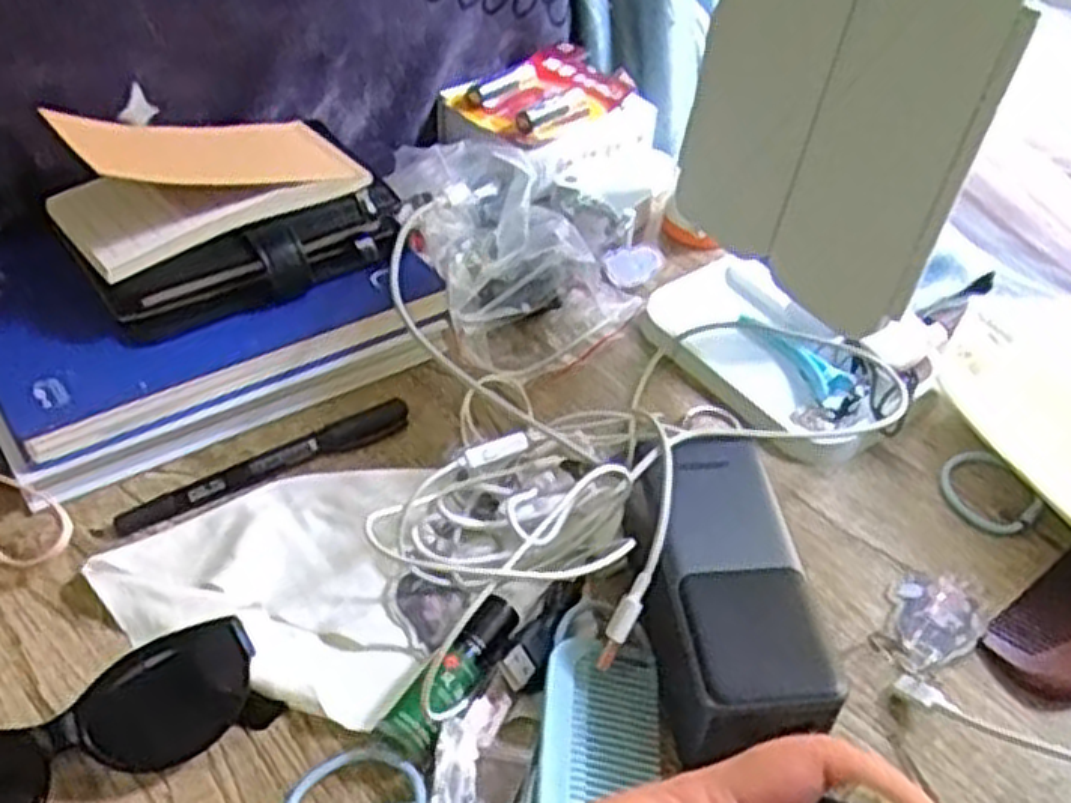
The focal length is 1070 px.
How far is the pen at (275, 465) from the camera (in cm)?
48.6
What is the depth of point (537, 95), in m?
0.671
